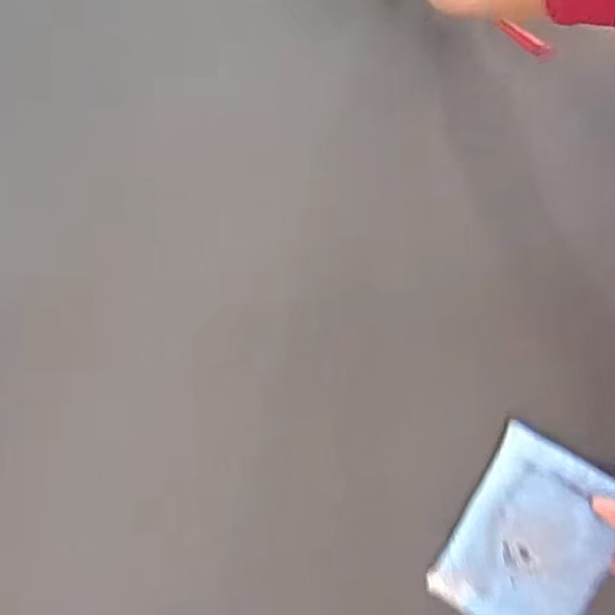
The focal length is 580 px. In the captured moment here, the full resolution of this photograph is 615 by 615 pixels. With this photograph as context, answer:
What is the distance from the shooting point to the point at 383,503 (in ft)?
1.74

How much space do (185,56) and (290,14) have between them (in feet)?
0.49

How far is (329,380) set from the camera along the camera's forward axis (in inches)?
22.11

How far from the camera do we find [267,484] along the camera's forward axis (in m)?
0.53

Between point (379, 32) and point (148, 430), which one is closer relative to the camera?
point (148, 430)

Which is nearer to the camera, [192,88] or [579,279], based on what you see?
[579,279]

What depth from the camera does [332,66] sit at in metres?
0.81

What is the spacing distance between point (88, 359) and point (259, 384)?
15.9 cm

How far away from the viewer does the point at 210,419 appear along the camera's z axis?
0.54 meters

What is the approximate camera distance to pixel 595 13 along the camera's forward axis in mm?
445

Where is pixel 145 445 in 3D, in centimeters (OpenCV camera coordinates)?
(-14.8, 12.5, 52.4)

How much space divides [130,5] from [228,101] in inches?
7.04

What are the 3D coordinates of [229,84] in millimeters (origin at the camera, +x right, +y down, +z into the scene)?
(-110, -315, 821)

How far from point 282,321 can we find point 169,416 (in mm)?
138

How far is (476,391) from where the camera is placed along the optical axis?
1.819 ft

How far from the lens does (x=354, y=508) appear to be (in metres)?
0.53

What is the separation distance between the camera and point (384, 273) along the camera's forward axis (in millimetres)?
556

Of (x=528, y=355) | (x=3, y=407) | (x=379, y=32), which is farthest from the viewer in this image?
(x=379, y=32)

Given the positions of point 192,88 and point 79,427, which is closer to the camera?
point 79,427

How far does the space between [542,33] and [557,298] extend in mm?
243

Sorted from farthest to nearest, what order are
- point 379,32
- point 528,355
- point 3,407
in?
point 379,32, point 528,355, point 3,407

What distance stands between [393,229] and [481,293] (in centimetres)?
10.5

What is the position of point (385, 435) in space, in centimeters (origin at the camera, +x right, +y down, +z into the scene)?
(7.5, 12.3, 55.3)
